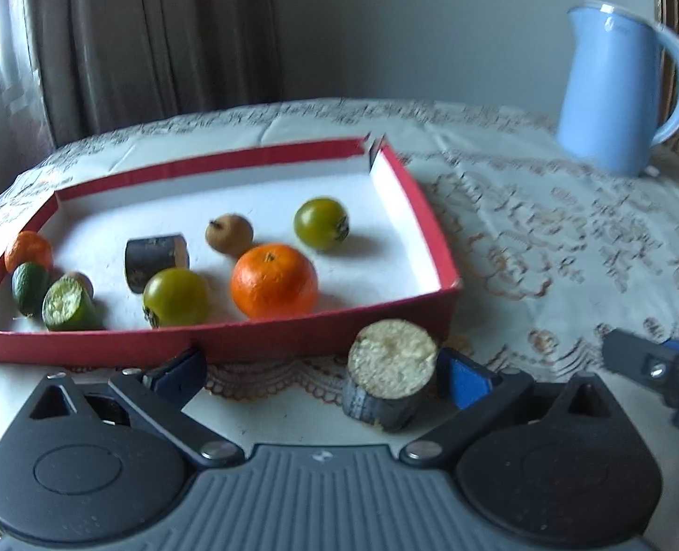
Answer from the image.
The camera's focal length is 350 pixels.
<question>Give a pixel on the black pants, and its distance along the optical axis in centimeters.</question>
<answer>no black pants in view</answer>
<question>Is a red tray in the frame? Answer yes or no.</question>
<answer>yes</answer>
